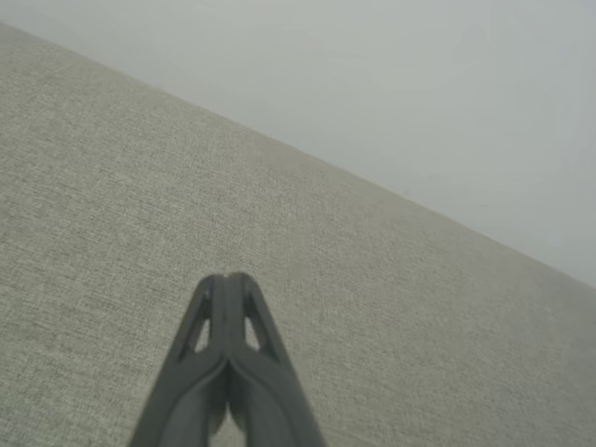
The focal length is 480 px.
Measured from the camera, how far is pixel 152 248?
0.821 feet

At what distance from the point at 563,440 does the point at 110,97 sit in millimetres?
394

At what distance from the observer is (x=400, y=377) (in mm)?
265

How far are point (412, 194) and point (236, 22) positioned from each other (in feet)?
1.088

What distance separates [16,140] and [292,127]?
0.412m

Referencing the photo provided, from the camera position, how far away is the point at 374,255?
35.6cm

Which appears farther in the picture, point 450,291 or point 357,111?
point 357,111

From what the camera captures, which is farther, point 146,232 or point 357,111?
point 357,111

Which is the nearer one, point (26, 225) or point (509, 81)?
point (26, 225)

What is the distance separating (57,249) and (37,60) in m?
0.233

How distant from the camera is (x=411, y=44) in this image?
0.594 meters

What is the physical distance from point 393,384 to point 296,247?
0.342 feet

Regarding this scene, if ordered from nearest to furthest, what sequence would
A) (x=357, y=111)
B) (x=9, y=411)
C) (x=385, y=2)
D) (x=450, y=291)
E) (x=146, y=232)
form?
(x=9, y=411) < (x=146, y=232) < (x=450, y=291) < (x=385, y=2) < (x=357, y=111)

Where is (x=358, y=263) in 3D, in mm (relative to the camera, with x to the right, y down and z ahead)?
(41, 28, 336)

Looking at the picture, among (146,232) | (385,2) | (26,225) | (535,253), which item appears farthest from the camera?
(535,253)

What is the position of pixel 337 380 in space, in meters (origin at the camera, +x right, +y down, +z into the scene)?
(0.020, 0.079, 0.241)

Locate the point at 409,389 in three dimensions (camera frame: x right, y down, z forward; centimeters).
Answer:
(6.0, 9.0, 26.1)

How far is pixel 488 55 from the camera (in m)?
0.605

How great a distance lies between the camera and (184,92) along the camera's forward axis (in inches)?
24.04

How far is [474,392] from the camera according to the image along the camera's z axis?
0.286 metres

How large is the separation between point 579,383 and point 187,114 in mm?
372

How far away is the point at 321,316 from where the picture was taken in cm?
27.2

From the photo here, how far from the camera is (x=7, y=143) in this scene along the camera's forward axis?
0.861 ft
